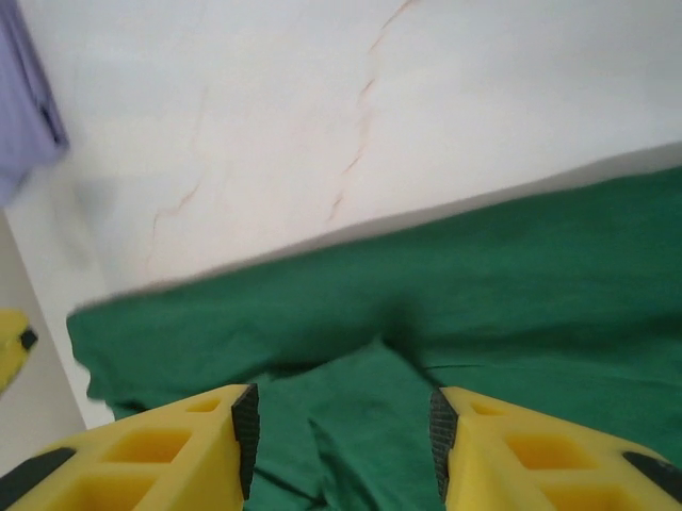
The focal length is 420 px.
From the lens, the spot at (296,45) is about 20cm away.
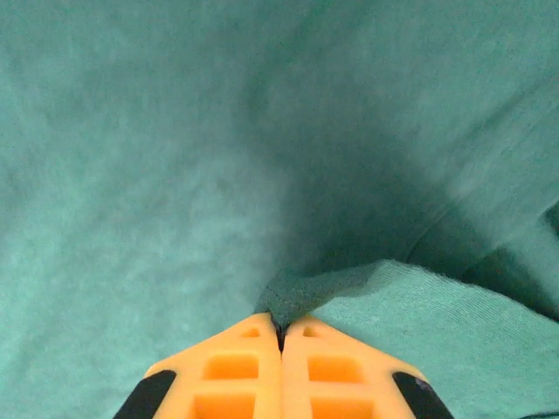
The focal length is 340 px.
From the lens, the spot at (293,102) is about 11cm away.
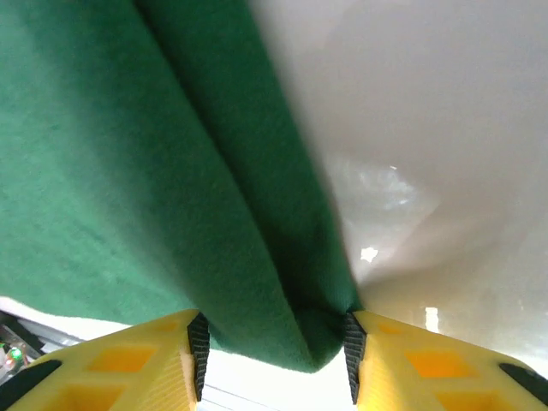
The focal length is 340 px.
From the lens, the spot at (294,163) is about 8cm away.
